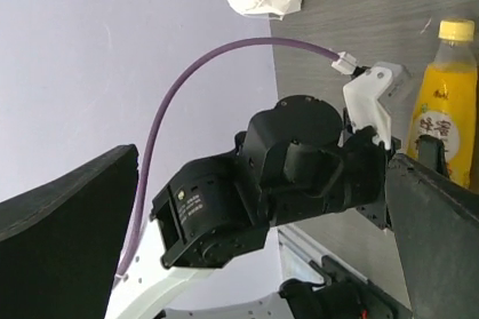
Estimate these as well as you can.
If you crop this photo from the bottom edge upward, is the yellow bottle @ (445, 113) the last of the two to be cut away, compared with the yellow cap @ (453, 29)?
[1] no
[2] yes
1

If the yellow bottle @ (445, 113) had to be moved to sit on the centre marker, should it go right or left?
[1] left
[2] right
1

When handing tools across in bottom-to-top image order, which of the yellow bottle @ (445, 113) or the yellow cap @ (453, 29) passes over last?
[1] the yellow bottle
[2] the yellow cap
2

